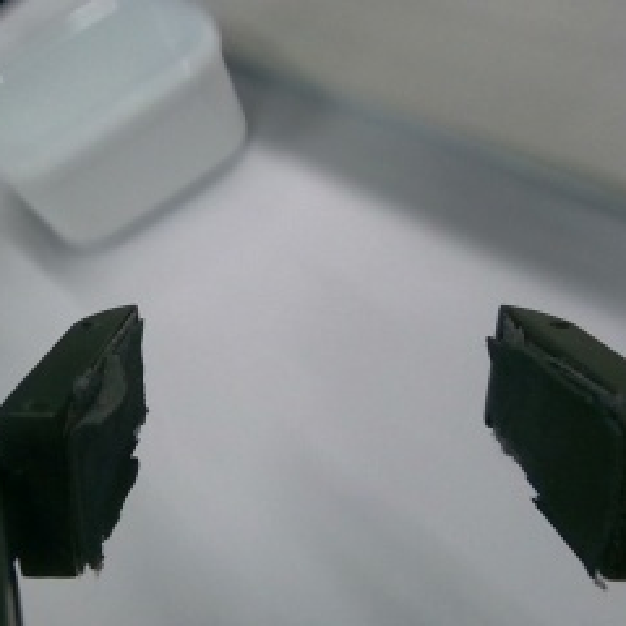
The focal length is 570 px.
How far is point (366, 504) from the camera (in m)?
0.19
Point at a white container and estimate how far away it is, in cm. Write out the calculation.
Pixel: (105, 110)
Opposite edges: (4, 181), (217, 40)
Apparent size = √((217 - 4)² + (181 - 40)²) = 255 px
Physical size ≈ 11.2 cm
Distance = focal length × physical size / apparent size = 570 × 11.2 / 255 = 25.0 cm
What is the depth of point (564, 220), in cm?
22.3
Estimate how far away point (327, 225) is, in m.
0.26
